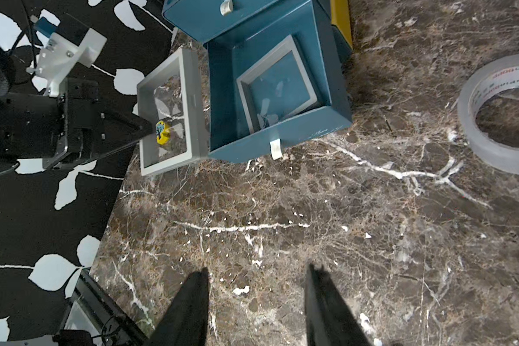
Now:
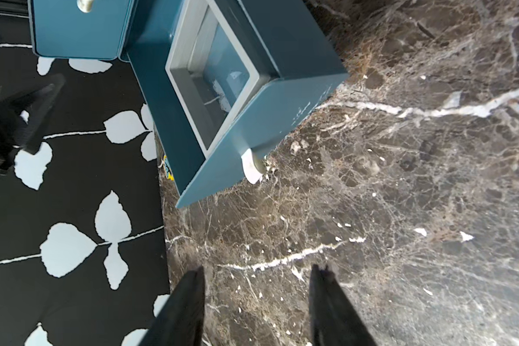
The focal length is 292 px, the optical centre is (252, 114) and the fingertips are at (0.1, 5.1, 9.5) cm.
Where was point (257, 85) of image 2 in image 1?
[314, 106]
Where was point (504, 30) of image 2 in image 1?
[422, 142]
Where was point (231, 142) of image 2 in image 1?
[270, 132]
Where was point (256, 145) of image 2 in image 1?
[284, 139]
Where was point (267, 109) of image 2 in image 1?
[310, 118]
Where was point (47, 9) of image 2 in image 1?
[197, 0]
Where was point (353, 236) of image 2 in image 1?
[302, 223]
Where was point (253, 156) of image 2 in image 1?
[280, 144]
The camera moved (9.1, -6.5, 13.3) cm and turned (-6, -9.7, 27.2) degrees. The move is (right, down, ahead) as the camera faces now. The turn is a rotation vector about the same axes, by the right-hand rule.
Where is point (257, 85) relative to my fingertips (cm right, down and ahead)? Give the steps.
Same point in image 1: (314, 106)
Lens distortion: small
Without the rotation = (314, 106) rotated by (6, 9.7, -27.2) degrees = (349, 34)
Disparity in x = 349 - 257 = 92 px
Pixels from centre = 349 - 252 = 97 px
Depth = (focal length × move right - pixels from centre × move ahead) / disparity = (292 × 9.1 - 97 × 13.3) / 92 = (2657.2 - 1290.1) / 92 = 1367.1 / 92 = 14.9 cm
Right of the camera = (x - centre x) × depth / focal length = (257 - 252) × 14.9 / 292 = 0.3 cm
Down from the camera = (y - centre y) × depth / focal length = (85 - 114) × 14.9 / 292 = -1.5 cm
From the fingertips = (right, down, depth) - fingertips = (0.3, -1.5, 14.9) - (0.1, 5.1, 9.5) = (0.2, -6.6, 5.4) cm
If I closed now, would that point be between the fingertips? no
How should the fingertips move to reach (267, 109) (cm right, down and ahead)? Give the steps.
Same point in image 1: (310, 118)
Lens distortion: small
Without the rotation = (310, 118) rotated by (6, 9.7, -27.2) degrees = (350, 47)
Disparity in x = 350 - 267 = 83 px
Pixels from centre = 350 - 252 = 98 px
Depth = (focal length × move right - pixels from centre × move ahead) / disparity = (292 × 9.1 - 98 × 13.3) / 83 = (2657.2 - 1303.4) / 83 = 1353.8 / 83 = 16.3 cm
Right of the camera = (x - centre x) × depth / focal length = (267 - 252) × 16.3 / 292 = 0.8 cm
Down from the camera = (y - centre y) × depth / focal length = (109 - 114) × 16.3 / 292 = -0.3 cm
From the fingertips = (right, down, depth) - fingertips = (0.8, -0.3, 16.3) - (0.1, 5.1, 9.5) = (0.7, -5.4, 6.8) cm
If I closed now, would that point be between the fingertips? no
